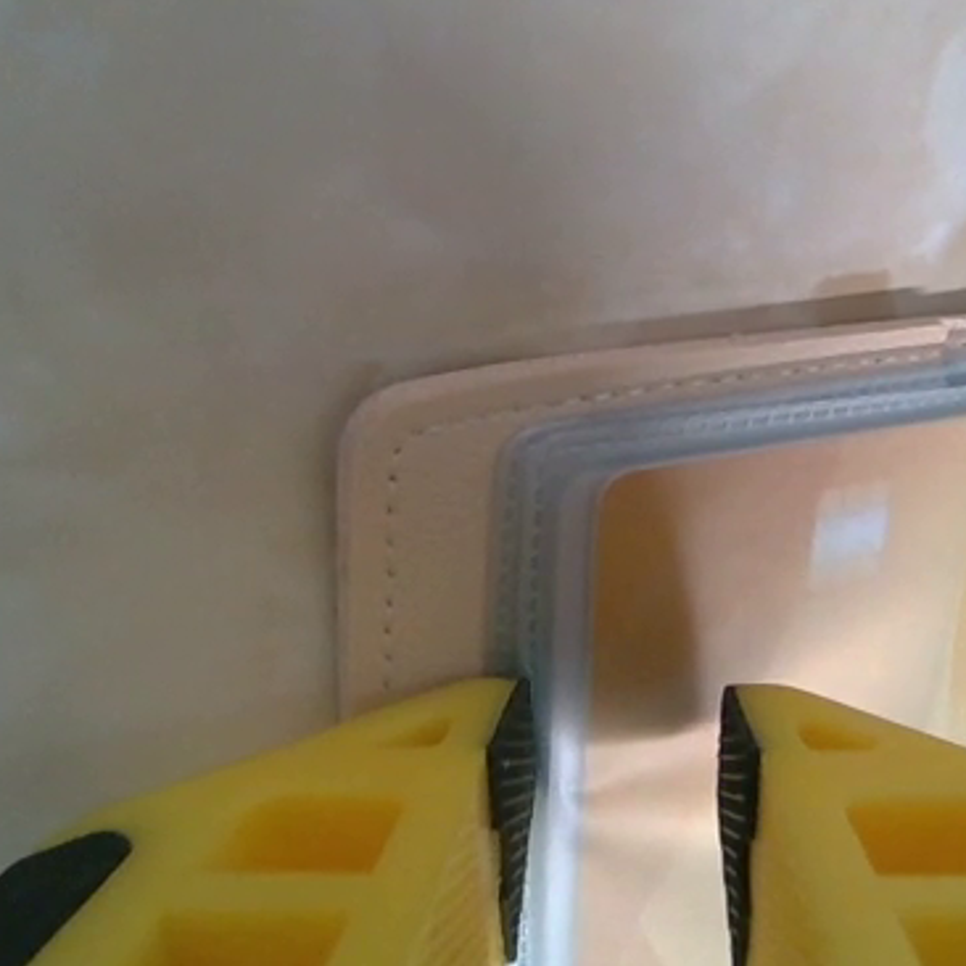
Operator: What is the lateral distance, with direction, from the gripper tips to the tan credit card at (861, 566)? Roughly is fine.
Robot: 2 cm right, roughly.
